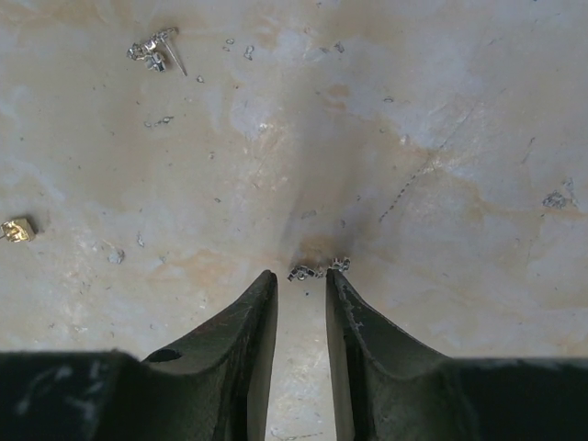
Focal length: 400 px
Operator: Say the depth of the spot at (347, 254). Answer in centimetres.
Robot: approx. 15.4 centimetres
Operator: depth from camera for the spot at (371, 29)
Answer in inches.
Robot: approx. 4.6 inches
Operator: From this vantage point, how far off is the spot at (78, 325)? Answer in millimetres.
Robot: approx. 193 millimetres
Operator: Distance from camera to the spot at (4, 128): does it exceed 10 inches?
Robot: no
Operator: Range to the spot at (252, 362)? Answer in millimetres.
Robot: approx. 87 millimetres
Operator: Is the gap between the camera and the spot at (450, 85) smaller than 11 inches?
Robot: yes
